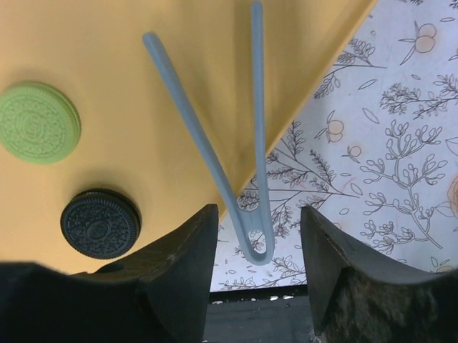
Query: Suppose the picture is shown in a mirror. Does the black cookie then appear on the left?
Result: No
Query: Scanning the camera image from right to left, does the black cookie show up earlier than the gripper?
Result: No
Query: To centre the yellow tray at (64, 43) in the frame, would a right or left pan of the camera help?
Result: Left
